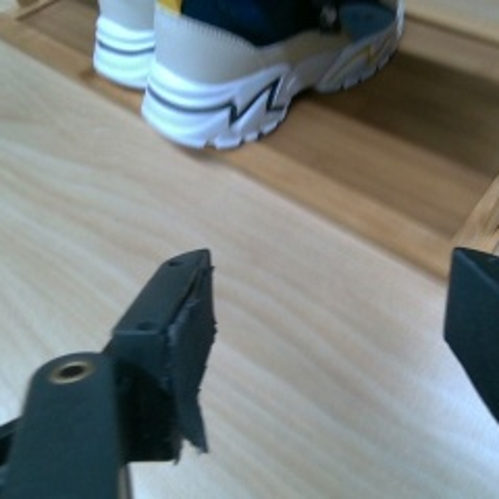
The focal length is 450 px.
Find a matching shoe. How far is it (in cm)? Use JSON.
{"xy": [246, 53], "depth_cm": 25.6}
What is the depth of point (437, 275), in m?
0.228
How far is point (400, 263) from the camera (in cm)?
23.9
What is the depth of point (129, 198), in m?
0.281
